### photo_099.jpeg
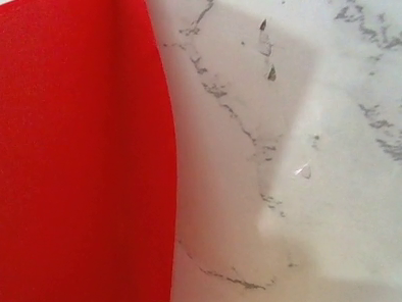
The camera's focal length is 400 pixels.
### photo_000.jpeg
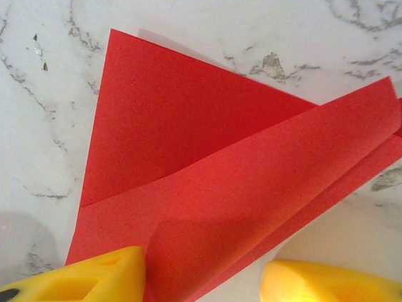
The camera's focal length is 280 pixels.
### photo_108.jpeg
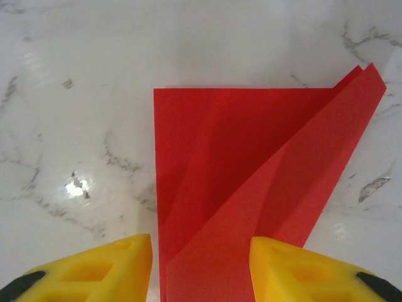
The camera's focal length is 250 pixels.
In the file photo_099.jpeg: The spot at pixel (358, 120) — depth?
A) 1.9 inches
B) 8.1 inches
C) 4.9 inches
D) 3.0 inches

D

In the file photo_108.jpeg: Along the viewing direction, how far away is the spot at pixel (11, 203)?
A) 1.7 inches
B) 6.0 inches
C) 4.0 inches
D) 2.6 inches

C

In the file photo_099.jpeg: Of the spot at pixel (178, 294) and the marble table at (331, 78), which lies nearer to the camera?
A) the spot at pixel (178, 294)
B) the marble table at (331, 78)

B

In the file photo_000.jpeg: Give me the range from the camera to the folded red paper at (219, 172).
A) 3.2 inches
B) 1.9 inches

A

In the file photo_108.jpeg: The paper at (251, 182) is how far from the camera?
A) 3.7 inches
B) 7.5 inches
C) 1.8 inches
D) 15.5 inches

A

